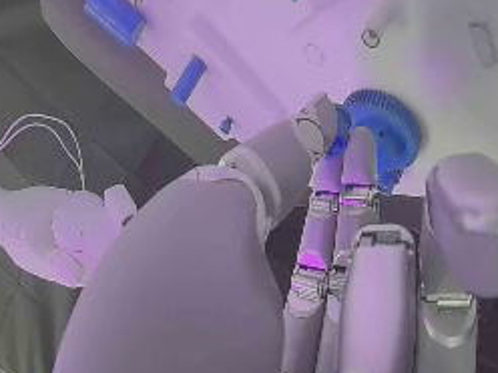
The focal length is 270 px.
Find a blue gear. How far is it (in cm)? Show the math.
Position in the image: (398, 133)
Edge pixels: (370, 91), (405, 168)
Size in pixels = √((405 - 370)² + (168 - 91)²) = 85 px
True size ≈ 5.1 cm
Distance from the camera = focal length · true size / size in pixels = 270 · 5.1 / 85 = 16.2 cm
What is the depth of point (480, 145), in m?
0.132
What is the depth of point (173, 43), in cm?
25.4
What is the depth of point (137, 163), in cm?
120.4
